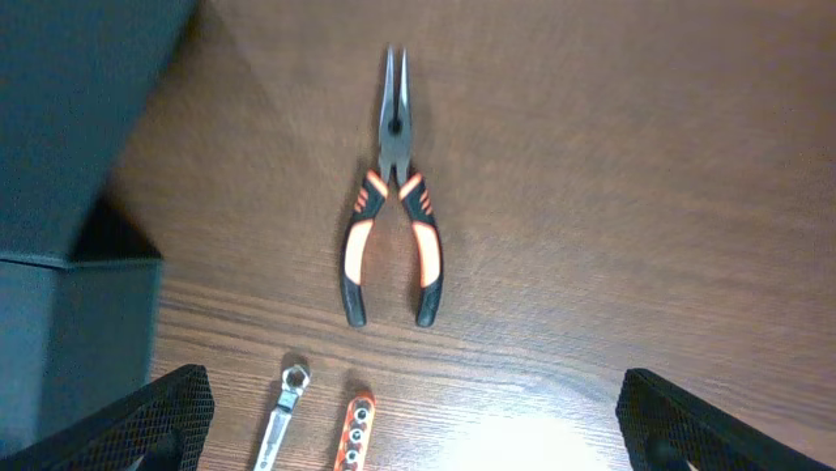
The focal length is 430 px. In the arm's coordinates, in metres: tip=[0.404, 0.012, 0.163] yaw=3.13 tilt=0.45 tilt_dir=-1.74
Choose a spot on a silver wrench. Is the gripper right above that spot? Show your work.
Silver wrench: pixel (294, 374)
Spot straight below the gripper: (394, 292)
Offset right in the picture: about -0.061 m
Offset up in the picture: about -0.052 m
Picture right, in the arm's axes = (cos(yaw), sin(yaw)) = (cos(3.13), sin(3.13)) = (-1.000, 0.012)
Picture up, in the arm's axes = (-sin(yaw), cos(yaw)) = (-0.012, -1.000)
Move = offset right * picture right + offset up * picture up = -0.061 * (-1.000, 0.012) + (-0.052) * (-0.012, -1.000) = (0.062, 0.051) m
New position = tip + move = (0.404, 0.012) + (0.062, 0.051) = (0.466, 0.063) m
Distance to move = sqrt(0.062^2 + 0.051^2) = 0.080 m
Lined up (within 0.02 m)? 0.080 >= 0.02, so no
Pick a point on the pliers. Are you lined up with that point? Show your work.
Pliers: pixel (396, 117)
Spot straight below the gripper: (394, 292)
Offset right in the picture: about 0.000 m
Offset up in the picture: about 0.107 m
Picture right, in the arm's axes = (cos(yaw), sin(yaw)) = (cos(3.13), sin(3.13)) = (-1.000, 0.012)
Picture up, in the arm's axes = (-sin(yaw), cos(yaw)) = (-0.012, -1.000)
Move = offset right * picture right + offset up * picture up = 0.000 * (-1.000, 0.012) + 0.107 * (-0.012, -1.000) = (-0.001, -0.107) m
New position = tip + move = (0.404, 0.012) + (-0.001, -0.107) = (0.403, -0.095) m
Distance to move = sqrt((-0.001)^2 + (-0.107)^2) = 0.107 m
Lined up (within 0.02 m)? 0.107 >= 0.02, so no
